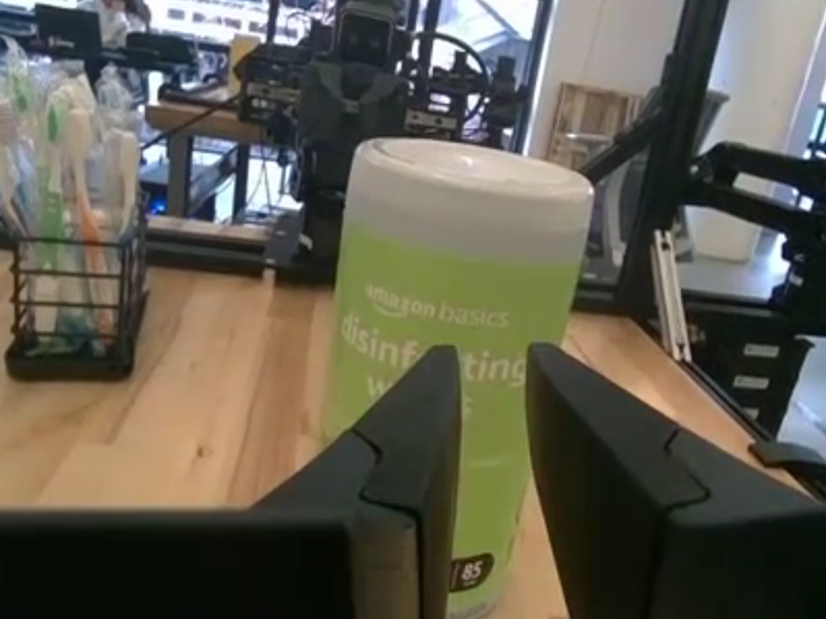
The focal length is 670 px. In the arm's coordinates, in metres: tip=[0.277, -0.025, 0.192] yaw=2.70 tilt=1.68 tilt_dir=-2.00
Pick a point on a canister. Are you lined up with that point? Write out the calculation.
Canister: at (485, 299)
Spot straight below the gripper: below the image
Gap right in the image ≈ 0.016 m
Gap up in the image ≈ 0.162 m
Image right, in the arm's axes = (cos(yaw), sin(yaw)) = (cos(2.70), sin(2.70)) = (-0.904, 0.427)
Image up, in the arm's axes = (-sin(yaw), cos(yaw)) = (-0.427, -0.904)
Move = gap right × image right + gap up × image up = 0.016 × (-0.904, 0.427) + 0.162 × (-0.427, -0.904) = (-0.084, -0.140) m
New position = tip + move = (0.277, -0.025) + (-0.084, -0.140) = (0.193, -0.165) m
Distance to move = √((-0.084)² + (-0.140)²) = 0.163 m
Lined up (within 0.02 m)? 0.163 ≥ 0.02, so no
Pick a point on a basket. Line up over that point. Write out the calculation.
Basket: at (73, 317)
Spot straight below the gripper: below the image
Gap right in the image ≈ -0.243 m
Gap up in the image ≈ 0.339 m
Image right, in the arm's axes = (cos(yaw), sin(yaw)) = (cos(2.70), sin(2.70)) = (-0.904, 0.427)
Image up, in the arm's axes = (-sin(yaw), cos(yaw)) = (-0.427, -0.904)
Move = gap right × image right + gap up × image up = -0.243 × (-0.904, 0.427) + 0.339 × (-0.427, -0.904) = (0.075, -0.410) m
New position = tip + move = (0.277, -0.025) + (0.075, -0.410) = (0.352, -0.435) m
Distance to move = √(0.075² + (-0.410)²) = 0.417 m
Lined up before moving (within 0.02 m)? 0.417 ≥ 0.02, so no
